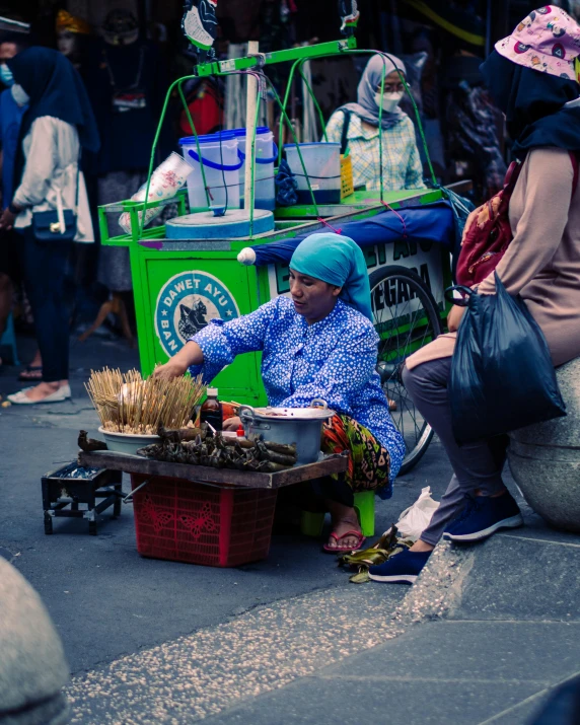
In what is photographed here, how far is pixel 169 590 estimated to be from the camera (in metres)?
7.37

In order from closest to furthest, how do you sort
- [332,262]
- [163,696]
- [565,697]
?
[565,697] < [163,696] < [332,262]

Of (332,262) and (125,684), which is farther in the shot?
(332,262)

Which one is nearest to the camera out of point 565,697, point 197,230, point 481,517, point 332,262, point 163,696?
point 565,697

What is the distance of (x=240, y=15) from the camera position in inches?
612

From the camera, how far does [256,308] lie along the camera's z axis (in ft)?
30.7

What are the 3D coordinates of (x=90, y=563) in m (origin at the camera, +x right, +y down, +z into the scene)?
(-0.75, 0.76, 7.96)

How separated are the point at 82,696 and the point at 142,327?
443 cm

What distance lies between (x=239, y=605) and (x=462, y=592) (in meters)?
0.81

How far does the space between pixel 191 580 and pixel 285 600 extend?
0.51m

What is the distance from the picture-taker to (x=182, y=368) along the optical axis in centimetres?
835

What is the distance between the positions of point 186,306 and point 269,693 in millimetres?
4258

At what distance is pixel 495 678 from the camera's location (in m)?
5.71

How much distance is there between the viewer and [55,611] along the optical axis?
22.9ft

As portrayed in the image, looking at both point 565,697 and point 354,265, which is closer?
point 565,697

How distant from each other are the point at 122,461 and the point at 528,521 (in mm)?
1479

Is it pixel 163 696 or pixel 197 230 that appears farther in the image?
pixel 197 230

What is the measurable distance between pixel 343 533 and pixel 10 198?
563 centimetres

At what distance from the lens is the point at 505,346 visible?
6339mm

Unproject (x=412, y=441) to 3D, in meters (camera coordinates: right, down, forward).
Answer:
(0.63, 0.41, 10.93)

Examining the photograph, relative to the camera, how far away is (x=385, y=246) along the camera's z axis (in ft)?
34.2

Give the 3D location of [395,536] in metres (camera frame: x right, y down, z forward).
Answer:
(0.41, 0.67, 8.14)

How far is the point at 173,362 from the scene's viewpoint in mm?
8383
